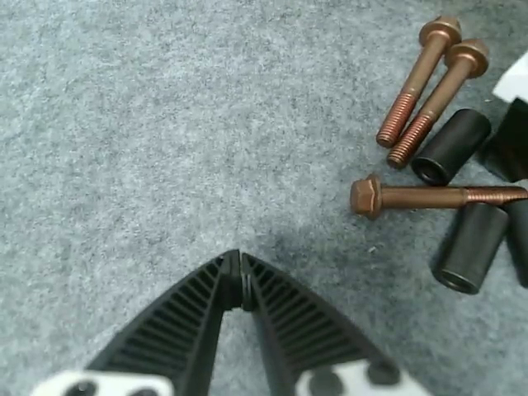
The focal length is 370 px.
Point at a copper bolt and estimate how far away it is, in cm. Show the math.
Location: (439, 33)
Edge pixels: (376, 136), (452, 17)
Size in pixels = √((452 − 376)² + (136 − 17)²) = 141 px
Actual size ≈ 7.2 cm
Depth = focal length × actual size / size in pixels = 370 × 7.2 / 141 = 18.9 cm
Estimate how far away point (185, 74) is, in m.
0.208
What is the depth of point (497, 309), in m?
0.151
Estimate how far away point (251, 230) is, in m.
0.171
